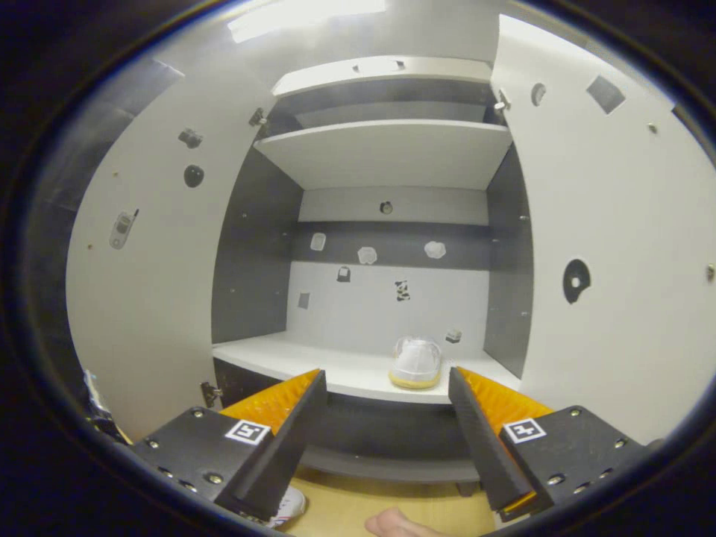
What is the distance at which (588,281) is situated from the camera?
0.385ft

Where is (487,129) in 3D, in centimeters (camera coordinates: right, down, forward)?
(20.3, -26.6, 28.8)

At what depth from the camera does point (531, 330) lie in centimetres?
21.1

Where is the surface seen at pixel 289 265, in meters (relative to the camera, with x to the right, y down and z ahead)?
(-0.179, -0.010, 0.606)

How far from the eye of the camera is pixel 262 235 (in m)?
0.482

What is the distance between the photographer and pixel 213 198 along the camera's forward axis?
319 mm

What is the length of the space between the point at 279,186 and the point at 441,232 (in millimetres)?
404

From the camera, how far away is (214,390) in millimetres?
304

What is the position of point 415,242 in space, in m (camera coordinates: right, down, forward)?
(0.132, -0.071, 0.543)

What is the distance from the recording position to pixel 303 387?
0.391ft

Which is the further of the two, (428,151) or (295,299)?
(295,299)

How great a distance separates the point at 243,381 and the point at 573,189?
0.592m

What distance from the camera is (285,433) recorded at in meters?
0.071

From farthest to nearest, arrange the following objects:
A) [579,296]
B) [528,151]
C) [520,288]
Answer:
1. [520,288]
2. [528,151]
3. [579,296]

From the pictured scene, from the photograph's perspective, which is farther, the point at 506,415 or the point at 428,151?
the point at 428,151

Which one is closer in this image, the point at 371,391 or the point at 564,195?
the point at 564,195

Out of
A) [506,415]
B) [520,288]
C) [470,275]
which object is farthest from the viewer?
[470,275]

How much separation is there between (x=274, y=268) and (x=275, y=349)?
218 millimetres

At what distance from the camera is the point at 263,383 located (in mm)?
451

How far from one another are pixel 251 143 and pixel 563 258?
52.7cm

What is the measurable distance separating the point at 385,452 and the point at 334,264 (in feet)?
1.583

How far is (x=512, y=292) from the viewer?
1.069 feet

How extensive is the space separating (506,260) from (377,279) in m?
0.293
